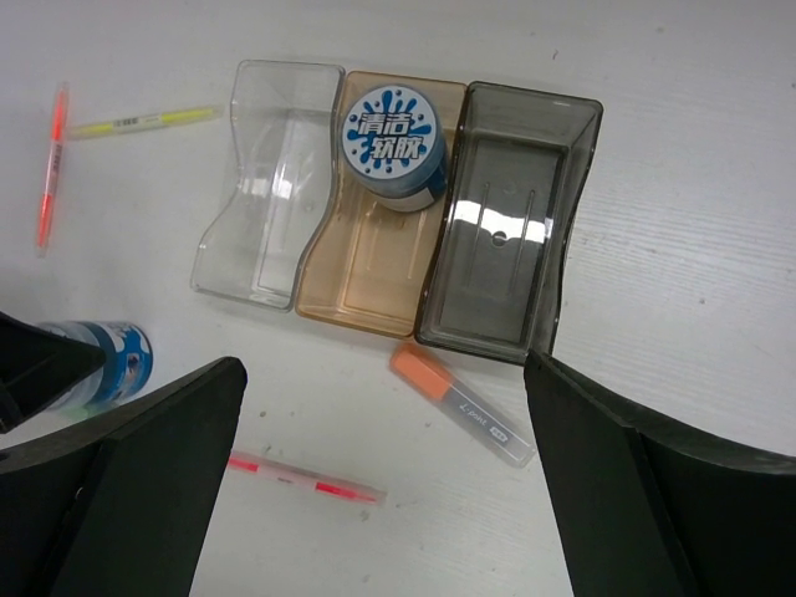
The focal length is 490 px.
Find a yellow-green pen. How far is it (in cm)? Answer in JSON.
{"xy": [143, 121], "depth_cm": 41.3}
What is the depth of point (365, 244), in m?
0.372
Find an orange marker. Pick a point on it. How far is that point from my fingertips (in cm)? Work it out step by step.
Where the fingertips would meet: at (383, 365), depth ≈ 14.9 cm
Orange marker: at (460, 403), depth ≈ 34.2 cm
Forward = object depth - fingertip depth = 34.2 - 14.9 = 19.3 cm
Right of the fingertips ≈ 4.7 cm
Down from the fingertips ≈ 5.1 cm
Total distance = √(forward² + right² + down²) = √(19.3² + 4.7² + 5.1²) = 20.5 cm
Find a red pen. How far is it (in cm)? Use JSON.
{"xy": [305, 475], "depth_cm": 37.2}
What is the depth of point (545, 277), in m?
0.333
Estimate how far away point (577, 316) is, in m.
0.340
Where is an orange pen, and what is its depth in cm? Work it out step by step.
Location: (50, 168)
Edge pixels: (40, 256), (64, 83)
Apparent span = √((64 - 40)² + (256 - 83)²) = 175 px
True span ≈ 15.7 cm
Depth = focal length · true span / apparent span = 490 · 15.7 / 175 = 44.0 cm
